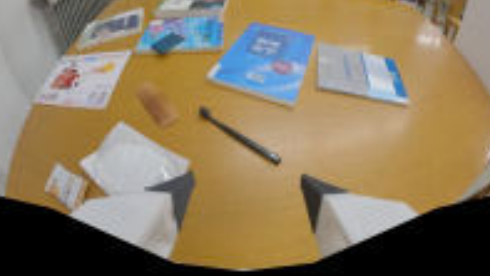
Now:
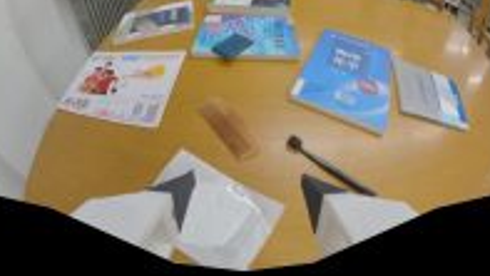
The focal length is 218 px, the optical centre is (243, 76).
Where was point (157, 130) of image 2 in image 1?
[105, 110]
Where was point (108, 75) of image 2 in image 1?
[72, 74]
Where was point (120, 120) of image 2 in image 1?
[79, 105]
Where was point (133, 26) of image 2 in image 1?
[93, 33]
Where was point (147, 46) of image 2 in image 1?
[103, 48]
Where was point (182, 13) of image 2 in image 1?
[133, 19]
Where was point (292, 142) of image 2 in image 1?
[202, 113]
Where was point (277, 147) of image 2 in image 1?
[192, 117]
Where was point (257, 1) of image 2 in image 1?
[195, 4]
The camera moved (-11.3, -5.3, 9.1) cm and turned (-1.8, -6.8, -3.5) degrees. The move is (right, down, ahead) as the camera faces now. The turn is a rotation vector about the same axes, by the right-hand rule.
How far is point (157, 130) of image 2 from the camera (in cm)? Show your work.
Same point in image 1: (105, 110)
Lens distortion: too large to triangulate
Depth by eye ~ 36.7 cm
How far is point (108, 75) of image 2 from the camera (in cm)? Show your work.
Same point in image 1: (72, 74)
Lens distortion: too large to triangulate
Depth by eye ~ 47.8 cm
